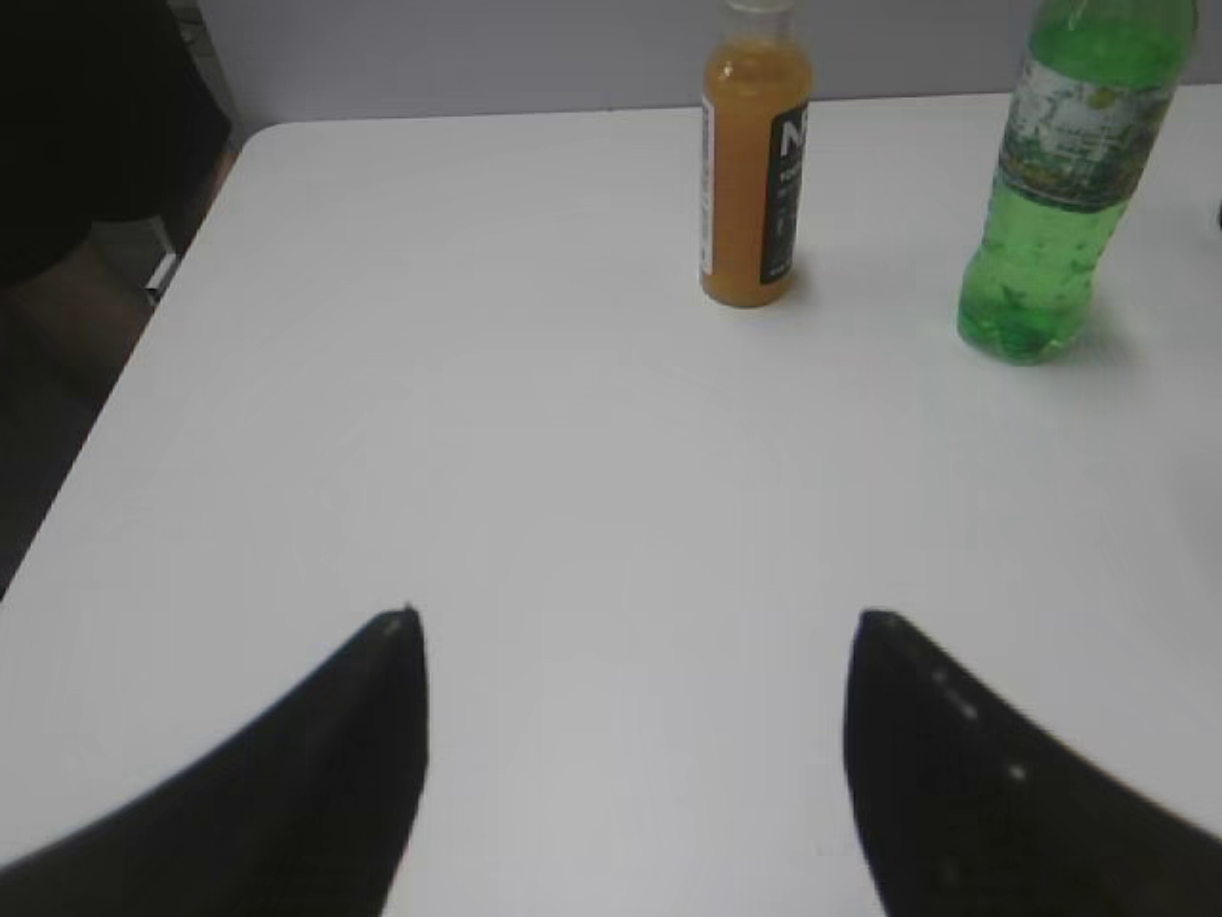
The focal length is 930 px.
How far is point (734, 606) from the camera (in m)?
0.37
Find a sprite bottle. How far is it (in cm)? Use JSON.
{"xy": [1104, 58], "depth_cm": 34.4}
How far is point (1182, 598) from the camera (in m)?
0.38
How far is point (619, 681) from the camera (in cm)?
35.1
